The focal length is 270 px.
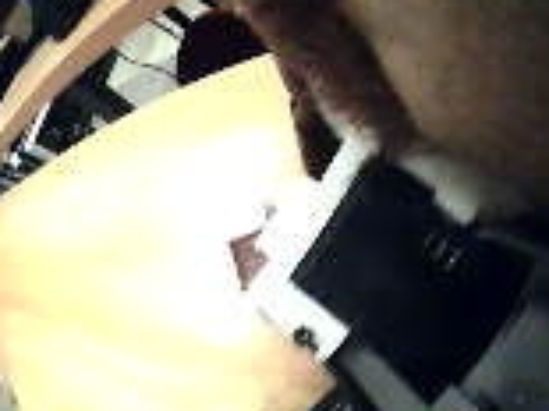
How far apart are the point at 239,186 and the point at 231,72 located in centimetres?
9.4

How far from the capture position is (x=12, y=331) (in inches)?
6.63

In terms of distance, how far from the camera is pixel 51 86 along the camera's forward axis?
22.5 centimetres

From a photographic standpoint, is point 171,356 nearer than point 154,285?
Yes

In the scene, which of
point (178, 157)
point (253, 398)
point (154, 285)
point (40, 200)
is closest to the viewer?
point (253, 398)

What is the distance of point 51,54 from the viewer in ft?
0.84

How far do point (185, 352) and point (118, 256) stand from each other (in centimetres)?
8.2

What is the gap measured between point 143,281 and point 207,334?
53 millimetres

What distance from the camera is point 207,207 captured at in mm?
139

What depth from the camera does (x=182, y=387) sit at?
10.0cm

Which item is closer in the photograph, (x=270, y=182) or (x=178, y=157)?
(x=270, y=182)

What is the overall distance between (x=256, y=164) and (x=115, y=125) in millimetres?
169

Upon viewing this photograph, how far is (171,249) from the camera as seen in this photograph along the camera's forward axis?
0.14 m

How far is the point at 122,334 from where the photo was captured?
0.12 metres

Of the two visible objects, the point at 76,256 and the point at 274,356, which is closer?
the point at 274,356

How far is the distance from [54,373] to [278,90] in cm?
25.2

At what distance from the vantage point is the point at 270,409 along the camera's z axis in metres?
0.09

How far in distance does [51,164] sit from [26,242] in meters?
0.11

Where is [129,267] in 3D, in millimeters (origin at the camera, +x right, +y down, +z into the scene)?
(-87, 36, 142)

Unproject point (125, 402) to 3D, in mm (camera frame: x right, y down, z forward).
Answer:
(-75, 106, 104)

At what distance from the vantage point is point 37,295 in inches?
6.71

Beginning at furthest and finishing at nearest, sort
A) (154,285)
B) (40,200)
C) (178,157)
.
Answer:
(40,200)
(178,157)
(154,285)

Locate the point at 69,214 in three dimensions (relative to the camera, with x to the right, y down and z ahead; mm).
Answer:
(-182, 1, 195)
